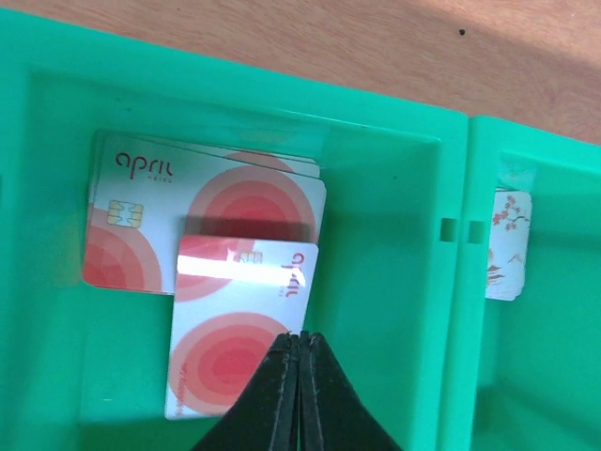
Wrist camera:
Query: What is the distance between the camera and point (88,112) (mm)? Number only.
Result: 103
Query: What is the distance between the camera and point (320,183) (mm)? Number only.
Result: 150
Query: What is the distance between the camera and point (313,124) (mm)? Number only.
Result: 99
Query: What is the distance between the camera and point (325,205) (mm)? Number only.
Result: 169
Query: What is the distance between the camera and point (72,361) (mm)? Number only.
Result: 130
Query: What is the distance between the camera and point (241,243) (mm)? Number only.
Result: 139
